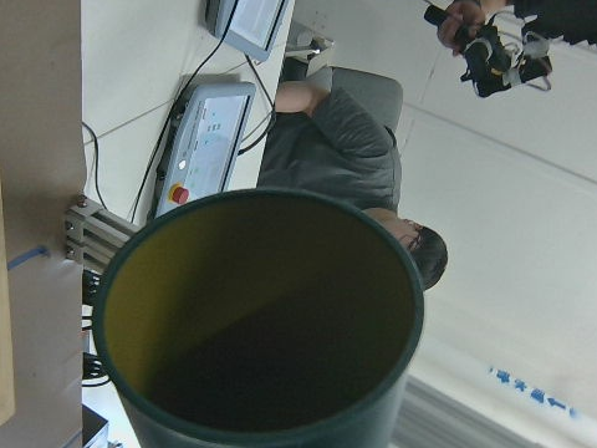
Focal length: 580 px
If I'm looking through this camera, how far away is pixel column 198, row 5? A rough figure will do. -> roughly 0.84 metres
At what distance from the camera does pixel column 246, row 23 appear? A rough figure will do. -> roughly 0.93 metres
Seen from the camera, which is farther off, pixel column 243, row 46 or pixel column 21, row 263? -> pixel column 243, row 46
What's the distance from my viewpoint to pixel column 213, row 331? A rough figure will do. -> roughly 0.18 metres
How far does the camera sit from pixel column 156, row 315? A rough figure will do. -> roughly 0.16 metres
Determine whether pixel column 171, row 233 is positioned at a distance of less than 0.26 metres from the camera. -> yep
